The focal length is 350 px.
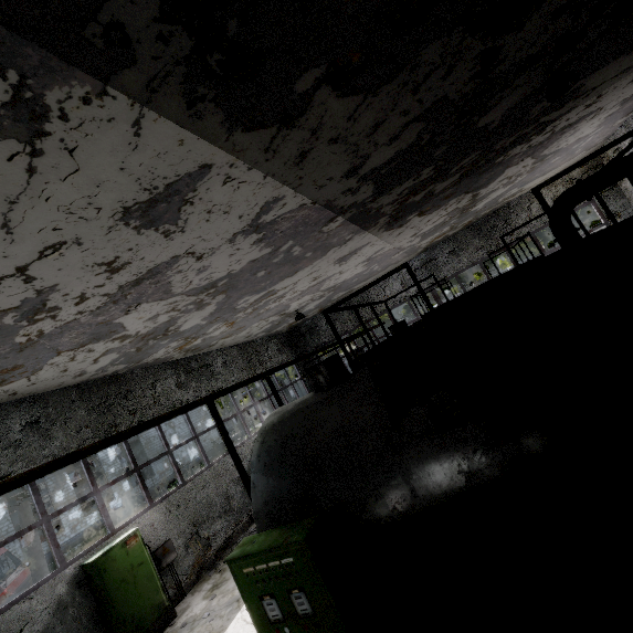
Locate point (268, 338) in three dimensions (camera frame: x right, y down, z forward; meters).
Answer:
(-2.81, 1.30, 20.64)

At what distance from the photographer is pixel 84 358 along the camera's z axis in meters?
8.57

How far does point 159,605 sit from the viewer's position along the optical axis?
8.96m

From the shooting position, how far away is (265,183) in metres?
5.30

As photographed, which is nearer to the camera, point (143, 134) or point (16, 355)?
point (143, 134)

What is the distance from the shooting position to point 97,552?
8734 millimetres

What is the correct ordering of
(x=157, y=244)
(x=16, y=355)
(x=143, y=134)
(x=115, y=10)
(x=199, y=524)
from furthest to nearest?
1. (x=199, y=524)
2. (x=16, y=355)
3. (x=157, y=244)
4. (x=143, y=134)
5. (x=115, y=10)

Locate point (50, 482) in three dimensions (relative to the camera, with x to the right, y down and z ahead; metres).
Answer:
(-21.70, 13.50, 28.12)

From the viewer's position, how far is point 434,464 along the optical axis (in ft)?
13.7

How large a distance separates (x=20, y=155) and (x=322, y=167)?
153 inches

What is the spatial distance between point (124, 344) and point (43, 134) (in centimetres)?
708

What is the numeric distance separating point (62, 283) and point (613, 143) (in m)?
6.73

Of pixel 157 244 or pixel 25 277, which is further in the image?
pixel 157 244

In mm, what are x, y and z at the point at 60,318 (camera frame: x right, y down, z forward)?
(-4475, 40, 6042)

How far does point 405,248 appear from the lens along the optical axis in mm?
15740

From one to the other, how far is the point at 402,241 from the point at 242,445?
1065 centimetres

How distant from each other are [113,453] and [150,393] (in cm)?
2712

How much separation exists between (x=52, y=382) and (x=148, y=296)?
15.3ft

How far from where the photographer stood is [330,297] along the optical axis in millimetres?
18533

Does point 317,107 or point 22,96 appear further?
point 317,107

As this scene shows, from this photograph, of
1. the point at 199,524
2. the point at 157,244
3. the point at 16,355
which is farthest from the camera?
the point at 199,524

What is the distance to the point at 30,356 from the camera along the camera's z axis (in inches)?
271

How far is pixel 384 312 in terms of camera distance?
20541mm
